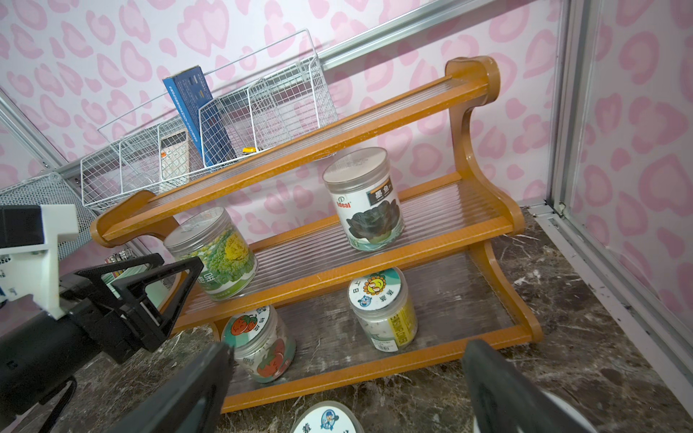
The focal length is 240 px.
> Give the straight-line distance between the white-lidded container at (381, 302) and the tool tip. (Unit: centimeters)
Distance is 23.3 cm.
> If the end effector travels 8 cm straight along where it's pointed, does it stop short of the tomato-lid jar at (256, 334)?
yes
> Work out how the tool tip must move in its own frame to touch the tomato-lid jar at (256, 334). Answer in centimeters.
Shift 12.8 cm left, 20.8 cm down and 17.7 cm forward.
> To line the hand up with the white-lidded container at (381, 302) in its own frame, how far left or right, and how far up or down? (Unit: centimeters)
You'd move 4.7 cm right and 14.6 cm down.
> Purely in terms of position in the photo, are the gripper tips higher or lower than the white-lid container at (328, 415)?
In the photo, the gripper tips appear higher than the white-lid container at (328, 415).
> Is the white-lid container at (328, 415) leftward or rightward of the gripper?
From what I can see, left.
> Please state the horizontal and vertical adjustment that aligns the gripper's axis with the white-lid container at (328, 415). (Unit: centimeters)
You'd move 1.7 cm left and 19.8 cm down.
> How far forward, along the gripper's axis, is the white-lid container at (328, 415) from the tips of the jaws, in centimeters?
Roughly 7.7 cm ahead of the tips.
